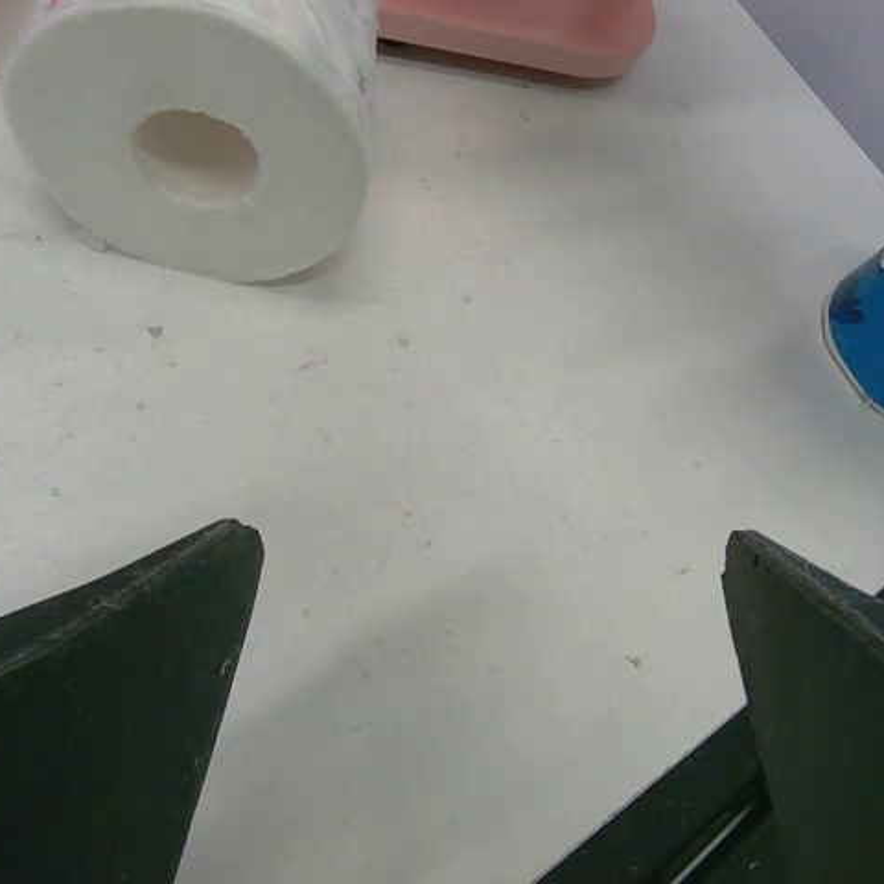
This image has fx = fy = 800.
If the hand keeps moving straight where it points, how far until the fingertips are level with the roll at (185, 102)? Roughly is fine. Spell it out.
Fifteen centimetres
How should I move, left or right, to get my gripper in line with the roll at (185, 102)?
Left
